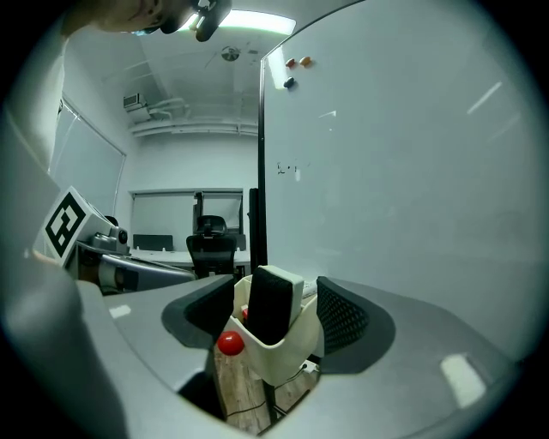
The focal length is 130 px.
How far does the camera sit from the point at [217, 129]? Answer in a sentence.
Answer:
It's about 1.916 metres away.
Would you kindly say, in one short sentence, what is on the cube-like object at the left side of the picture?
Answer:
It is a black-and-white square fiducial marker.
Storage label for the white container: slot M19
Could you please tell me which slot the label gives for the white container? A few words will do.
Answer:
Slot M19
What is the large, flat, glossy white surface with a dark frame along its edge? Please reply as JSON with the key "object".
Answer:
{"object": "whiteboard"}
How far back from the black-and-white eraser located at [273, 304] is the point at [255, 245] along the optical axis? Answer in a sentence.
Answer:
It's 0.147 metres deeper.
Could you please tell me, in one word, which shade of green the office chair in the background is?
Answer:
Black
